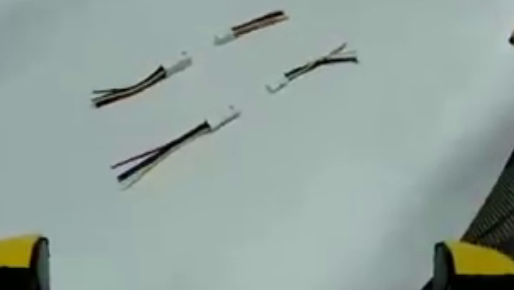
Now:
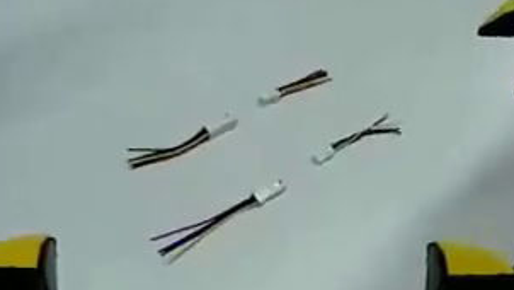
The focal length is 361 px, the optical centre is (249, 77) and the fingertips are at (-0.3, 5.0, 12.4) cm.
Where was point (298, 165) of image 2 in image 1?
[252, 93]
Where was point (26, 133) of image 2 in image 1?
[5, 91]
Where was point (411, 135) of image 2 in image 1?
[369, 63]
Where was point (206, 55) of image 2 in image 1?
[168, 6]
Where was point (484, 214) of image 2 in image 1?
[457, 145]
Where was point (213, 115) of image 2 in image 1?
[170, 54]
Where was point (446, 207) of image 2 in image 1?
[410, 133]
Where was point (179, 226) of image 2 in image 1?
[137, 153]
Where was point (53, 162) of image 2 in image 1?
[28, 112]
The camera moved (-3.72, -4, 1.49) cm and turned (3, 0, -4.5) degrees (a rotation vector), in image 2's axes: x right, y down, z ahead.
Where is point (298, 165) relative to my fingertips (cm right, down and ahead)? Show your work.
Match in image 1: (252, 93)
Lens distortion: small
With the camera's turn undone = (252, 93) rotated by (-3, 0, 4.5) degrees = (250, 112)
Disparity in y = 112 - 165 = -53 px
Pixels from centre = 112 - 77 = 35 px
Depth = (focal length * move down - pixels from centre * move ahead) / disparity = (361 * (-4) - 35 * 1.49) / (-53) = (-1444 - 52.15) / (-53) = -1496.15 / (-53) = 28.2 cm
Right of the camera ~ 4.0 cm
Down from the camera ~ 7.0 cm
Offset = (right, down, depth) - fingertips = (4.0, 7.0, 28.2) - (-0.3, 5.0, 12.4) = (4.3, 2.0, 15.8) cm
Between the fingers? no
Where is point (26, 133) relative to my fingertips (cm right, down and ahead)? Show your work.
Match in image 1: (5, 91)
Lens distortion: too large to triangulate
Estimated depth ~ 26.4 cm
Right of the camera ~ -19.1 cm
Down from the camera ~ 4.9 cm
Offset = (right, down, depth) - fingertips = (-19.1, 4.9, 26.4) - (-0.3, 5.0, 12.4) = (-18.8, -0.1, 14.0) cm
Between the fingers? no
